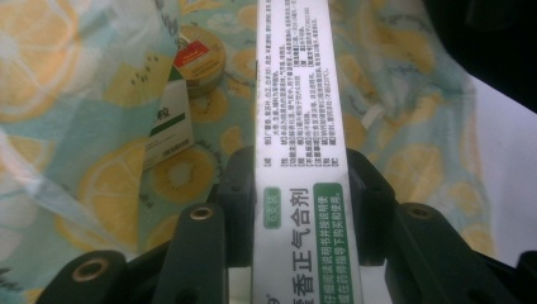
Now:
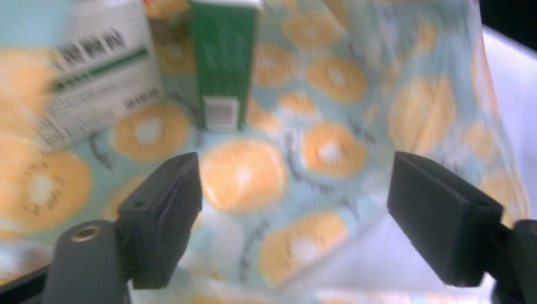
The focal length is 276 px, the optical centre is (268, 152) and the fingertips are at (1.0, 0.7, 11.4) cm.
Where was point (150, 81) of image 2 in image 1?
[184, 135]
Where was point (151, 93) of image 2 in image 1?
[183, 142]
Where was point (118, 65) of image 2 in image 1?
[162, 127]
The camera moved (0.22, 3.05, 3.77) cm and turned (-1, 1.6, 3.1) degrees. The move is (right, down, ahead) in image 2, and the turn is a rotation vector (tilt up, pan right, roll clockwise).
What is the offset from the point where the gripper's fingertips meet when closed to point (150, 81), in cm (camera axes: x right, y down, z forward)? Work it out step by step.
Same point in image 1: (184, 135)
Lens distortion: small
With the camera's turn undone = (184, 135) rotated by (1, -1.6, -3.1) degrees = (174, 135)
Disparity in y = 135 - 81 = 54 px
Pixels from centre = 135 - 152 = -17 px
Depth = (focal length × move down - pixels from centre × move ahead) / disparity = (276 × 3.05 - (-17) × 3.77) / 54 = (841.8 - (-64.09)) / 54 = 905.89 / 54 = 16.8 cm
Right of the camera = (x - centre x) × depth / focal length = (150 - 268) × 16.8 / 276 = -7.2 cm
Down from the camera = (y - centre y) × depth / focal length = (81 - 152) × 16.8 / 276 = -4.3 cm
From the fingertips = (right, down, depth) - fingertips = (-7.2, -4.3, 16.8) - (1.0, 0.7, 11.4) = (-8.2, -5.0, 5.4) cm
Would closing now pinch that exact spot? no
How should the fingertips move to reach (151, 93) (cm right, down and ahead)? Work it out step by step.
Same point in image 1: (183, 142)
Lens distortion: small
With the camera's turn undone = (183, 142) rotated by (1, -1.6, -3.1) degrees = (174, 142)
Disparity in y = 142 - 93 = 49 px
Pixels from centre = 142 - 152 = -10 px
Depth = (focal length × move down - pixels from centre × move ahead) / disparity = (276 × 3.05 - (-10) × 3.77) / 49 = (841.8 - (-37.7)) / 49 = 879.5 / 49 = 17.9 cm
Right of the camera = (x - centre x) × depth / focal length = (151 - 268) × 17.9 / 276 = -7.6 cm
Down from the camera = (y - centre y) × depth / focal length = (93 - 152) × 17.9 / 276 = -3.8 cm
From the fingertips = (right, down, depth) - fingertips = (-7.6, -3.8, 17.9) - (1.0, 0.7, 11.4) = (-8.6, -4.5, 6.5) cm
Would closing now pinch that exact spot? no
